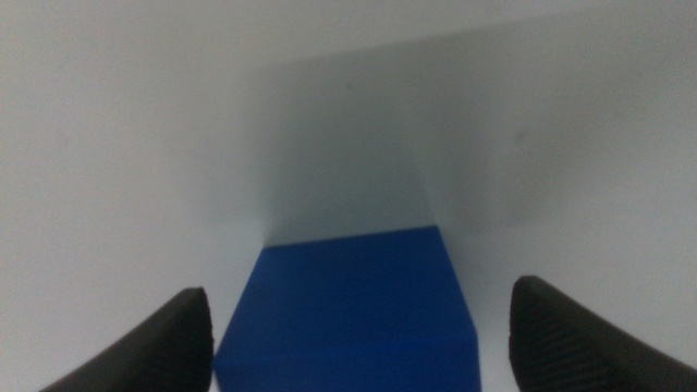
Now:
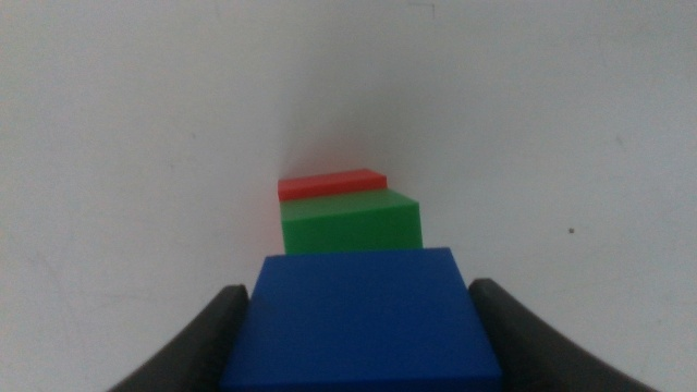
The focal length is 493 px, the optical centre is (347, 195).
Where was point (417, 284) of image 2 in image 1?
moved
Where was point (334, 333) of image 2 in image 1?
on the gripper
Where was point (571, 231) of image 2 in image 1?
out of view
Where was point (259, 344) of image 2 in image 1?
on the gripper
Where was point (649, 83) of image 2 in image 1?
out of view
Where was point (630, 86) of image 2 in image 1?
out of view
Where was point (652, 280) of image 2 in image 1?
out of view
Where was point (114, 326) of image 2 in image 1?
out of view
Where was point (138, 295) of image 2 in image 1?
out of view
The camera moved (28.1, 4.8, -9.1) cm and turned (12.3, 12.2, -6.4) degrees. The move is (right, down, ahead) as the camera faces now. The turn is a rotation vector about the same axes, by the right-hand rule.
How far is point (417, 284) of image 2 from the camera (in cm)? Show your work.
In image 1: it moved, so can't triangulate
Depth by eye ≈ 13.8 cm
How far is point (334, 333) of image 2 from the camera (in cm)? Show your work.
In image 1: it moves with the camera, so can't triangulate
Depth by eye ≈ 11.1 cm
